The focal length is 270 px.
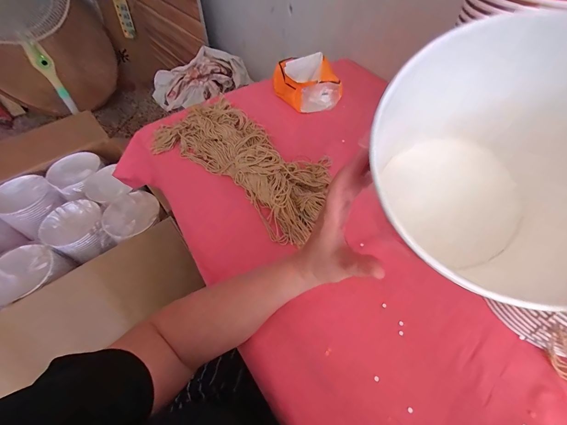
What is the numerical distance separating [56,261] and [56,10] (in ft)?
3.173

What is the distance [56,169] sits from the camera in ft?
3.084

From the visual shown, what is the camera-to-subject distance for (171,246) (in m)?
0.863

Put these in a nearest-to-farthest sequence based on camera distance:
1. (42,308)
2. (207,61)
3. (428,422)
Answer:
(428,422)
(42,308)
(207,61)

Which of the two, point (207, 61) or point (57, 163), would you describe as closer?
point (57, 163)

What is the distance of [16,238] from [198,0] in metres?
1.168

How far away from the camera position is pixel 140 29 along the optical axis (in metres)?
2.014

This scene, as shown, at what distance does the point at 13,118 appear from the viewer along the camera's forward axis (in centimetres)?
191.7

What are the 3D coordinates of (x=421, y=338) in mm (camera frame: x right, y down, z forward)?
(173, 159, 339)

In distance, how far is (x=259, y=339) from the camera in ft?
1.090

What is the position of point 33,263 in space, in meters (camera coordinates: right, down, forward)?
(-0.671, 0.137, 0.726)

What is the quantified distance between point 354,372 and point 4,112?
8.643ft

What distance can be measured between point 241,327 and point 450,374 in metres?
0.251

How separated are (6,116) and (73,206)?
69.20 inches

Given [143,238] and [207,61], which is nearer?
[143,238]

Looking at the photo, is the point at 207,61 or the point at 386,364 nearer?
the point at 386,364

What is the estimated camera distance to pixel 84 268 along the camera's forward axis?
731 millimetres

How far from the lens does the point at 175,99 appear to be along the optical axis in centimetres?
109.2

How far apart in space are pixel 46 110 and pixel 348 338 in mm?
2410

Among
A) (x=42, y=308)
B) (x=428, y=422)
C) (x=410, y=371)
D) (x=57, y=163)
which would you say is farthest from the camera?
(x=57, y=163)

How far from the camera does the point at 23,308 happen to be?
68.0 cm

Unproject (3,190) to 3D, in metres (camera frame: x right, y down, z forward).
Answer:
(-0.921, -0.073, 0.891)

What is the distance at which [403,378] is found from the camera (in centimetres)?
31.6
